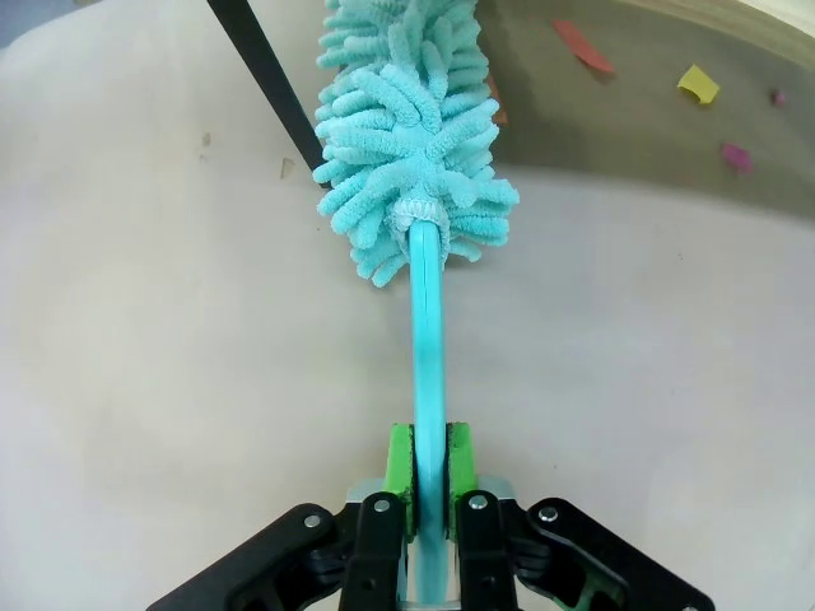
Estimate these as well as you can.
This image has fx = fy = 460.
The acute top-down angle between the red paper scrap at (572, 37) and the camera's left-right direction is 59 degrees.
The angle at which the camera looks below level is 82 degrees.
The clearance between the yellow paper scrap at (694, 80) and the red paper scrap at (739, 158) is 3.1 cm.
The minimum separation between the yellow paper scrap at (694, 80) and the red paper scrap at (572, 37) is 4.8 cm.
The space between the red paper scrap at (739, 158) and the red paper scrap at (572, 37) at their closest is 8.9 cm.
